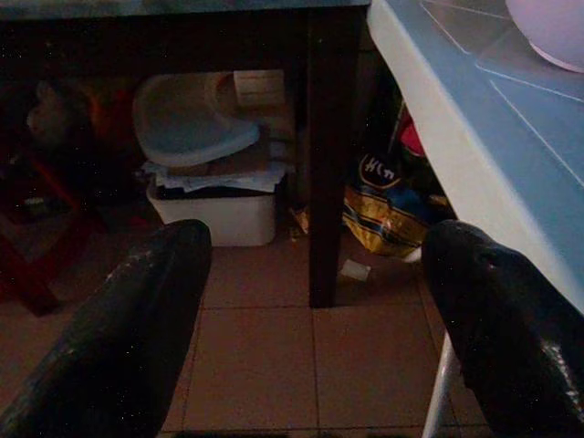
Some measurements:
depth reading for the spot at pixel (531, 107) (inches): 8.0
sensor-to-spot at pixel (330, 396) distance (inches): 29.8
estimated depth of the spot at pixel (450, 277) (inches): 3.3
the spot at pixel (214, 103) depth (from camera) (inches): 35.2
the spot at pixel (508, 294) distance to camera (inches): 2.6
